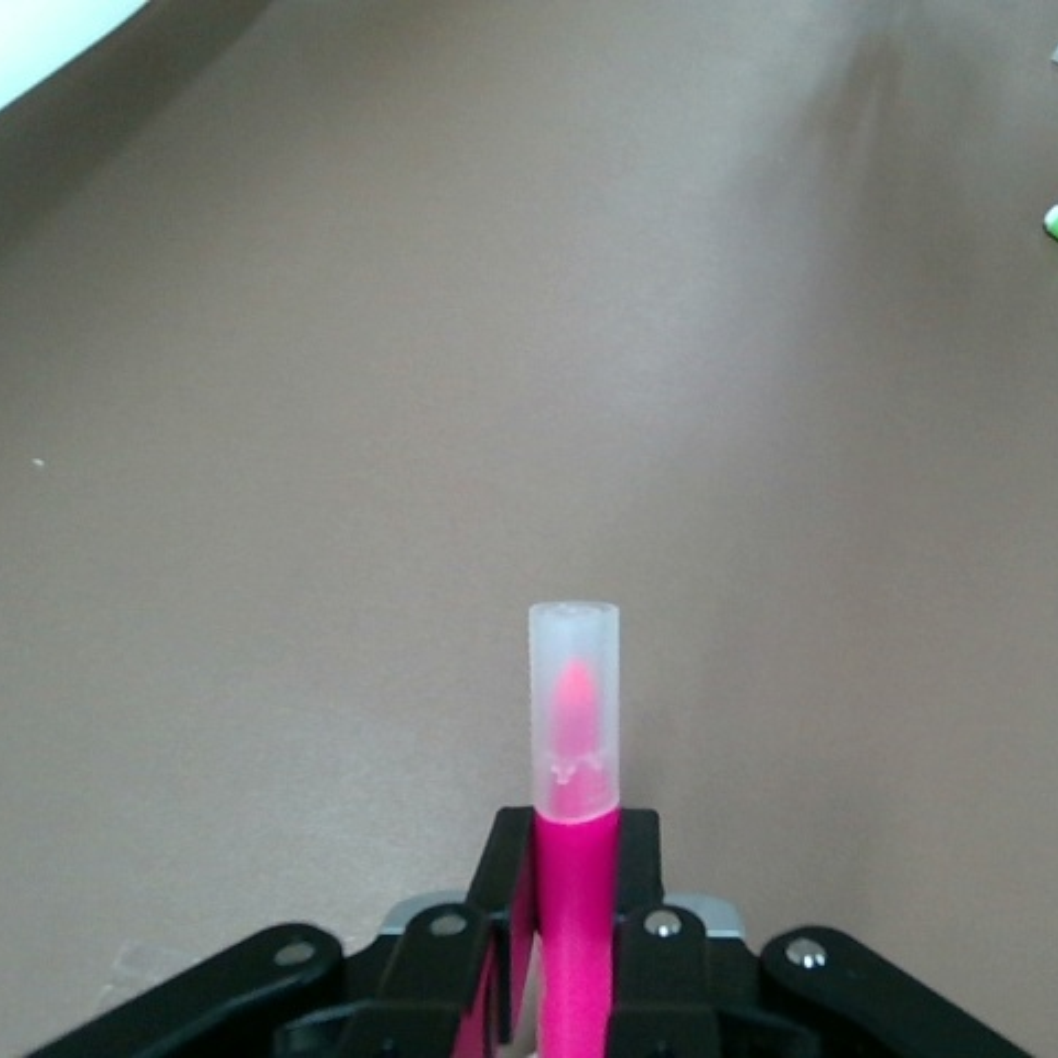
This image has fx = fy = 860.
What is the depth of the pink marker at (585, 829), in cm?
14.0
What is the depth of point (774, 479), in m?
0.36
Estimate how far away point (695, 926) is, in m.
0.12
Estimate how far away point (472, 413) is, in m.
0.36
